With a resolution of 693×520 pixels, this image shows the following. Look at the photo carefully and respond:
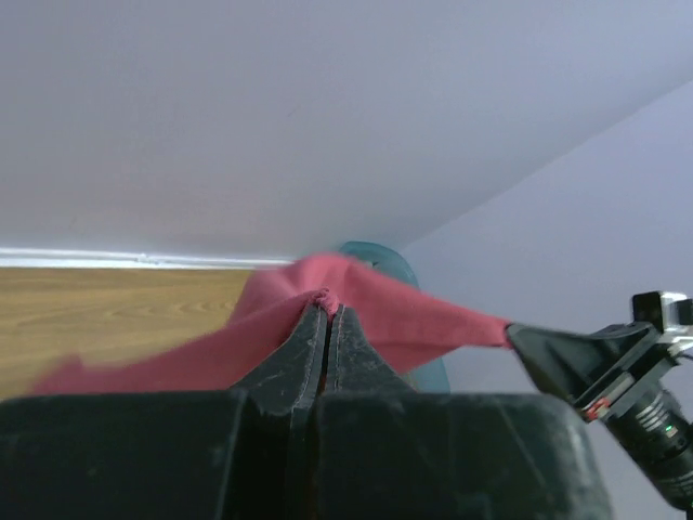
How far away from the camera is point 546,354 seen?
35.7 cm

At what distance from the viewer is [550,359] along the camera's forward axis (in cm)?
35.7

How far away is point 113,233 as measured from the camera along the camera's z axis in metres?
0.53

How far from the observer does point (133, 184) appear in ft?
1.48

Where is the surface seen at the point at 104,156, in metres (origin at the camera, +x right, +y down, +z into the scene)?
(-0.231, -0.103, 0.396)

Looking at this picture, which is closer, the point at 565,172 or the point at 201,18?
the point at 201,18

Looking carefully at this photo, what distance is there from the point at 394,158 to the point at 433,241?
0.39 m

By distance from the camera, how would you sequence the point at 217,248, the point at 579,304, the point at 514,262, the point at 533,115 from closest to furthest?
the point at 533,115, the point at 217,248, the point at 579,304, the point at 514,262

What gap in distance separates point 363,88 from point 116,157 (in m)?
0.25

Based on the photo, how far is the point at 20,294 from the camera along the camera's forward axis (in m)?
0.48

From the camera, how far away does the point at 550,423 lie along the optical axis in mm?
32

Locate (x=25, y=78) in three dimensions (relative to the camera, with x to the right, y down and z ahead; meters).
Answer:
(-0.230, -0.133, 0.298)

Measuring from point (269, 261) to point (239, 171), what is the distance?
0.30 metres

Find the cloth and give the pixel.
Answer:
(357,309)

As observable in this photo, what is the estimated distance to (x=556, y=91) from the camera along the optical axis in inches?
21.89

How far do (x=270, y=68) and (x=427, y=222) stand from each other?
0.56 meters

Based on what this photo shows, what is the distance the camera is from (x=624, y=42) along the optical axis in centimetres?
50.3

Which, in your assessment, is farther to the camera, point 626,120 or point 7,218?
point 626,120
